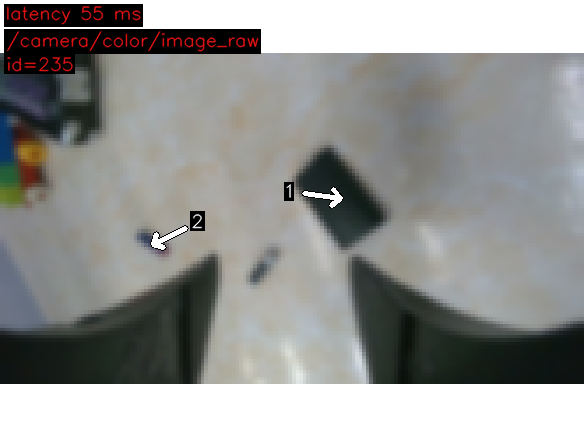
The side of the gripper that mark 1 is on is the right.
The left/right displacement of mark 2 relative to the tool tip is 14.8 cm left.
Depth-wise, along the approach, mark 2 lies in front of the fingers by 10.9 cm.
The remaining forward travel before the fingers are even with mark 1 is 5.8 cm.
